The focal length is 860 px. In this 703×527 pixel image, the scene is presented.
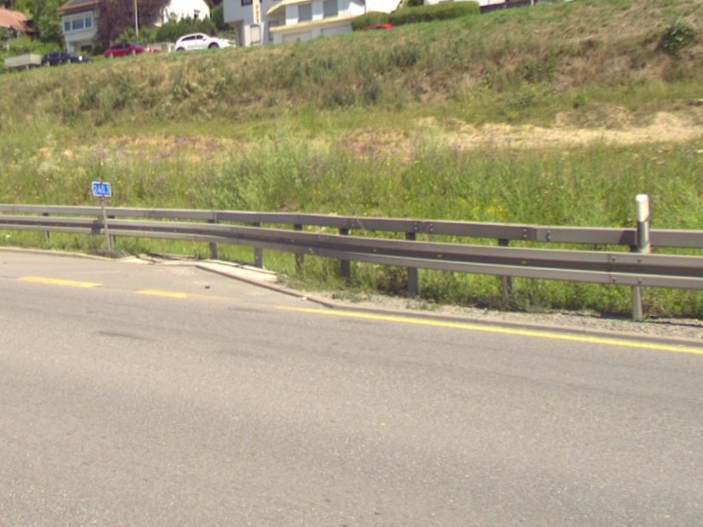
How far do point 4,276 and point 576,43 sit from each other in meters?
33.2

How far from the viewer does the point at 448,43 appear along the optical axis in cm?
4284

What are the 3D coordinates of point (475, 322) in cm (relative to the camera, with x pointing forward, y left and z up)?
(918, -117, -55)

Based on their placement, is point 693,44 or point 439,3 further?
point 439,3

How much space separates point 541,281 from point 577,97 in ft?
93.3

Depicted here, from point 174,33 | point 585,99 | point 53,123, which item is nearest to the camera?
point 585,99

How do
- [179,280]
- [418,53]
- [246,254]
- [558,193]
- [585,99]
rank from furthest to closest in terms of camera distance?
[418,53] > [585,99] > [558,193] > [246,254] > [179,280]

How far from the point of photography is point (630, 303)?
9896 mm

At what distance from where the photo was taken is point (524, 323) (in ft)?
29.7

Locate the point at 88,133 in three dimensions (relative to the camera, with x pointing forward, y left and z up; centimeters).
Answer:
(4619, 1450, 695)

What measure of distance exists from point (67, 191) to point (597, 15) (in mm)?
28123

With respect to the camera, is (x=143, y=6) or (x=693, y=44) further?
(x=143, y=6)

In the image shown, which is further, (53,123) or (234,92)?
(53,123)

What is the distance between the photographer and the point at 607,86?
125 ft

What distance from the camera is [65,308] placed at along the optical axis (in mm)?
9661

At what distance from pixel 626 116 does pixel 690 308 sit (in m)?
27.8

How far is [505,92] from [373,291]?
3086 cm

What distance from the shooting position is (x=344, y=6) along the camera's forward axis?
217 feet

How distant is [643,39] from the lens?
39.7 meters

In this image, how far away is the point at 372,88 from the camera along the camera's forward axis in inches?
1681

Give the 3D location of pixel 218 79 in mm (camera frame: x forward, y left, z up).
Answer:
(46994, 7228, 9879)

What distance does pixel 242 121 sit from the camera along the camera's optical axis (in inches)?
1725

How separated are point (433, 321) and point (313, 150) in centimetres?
1270
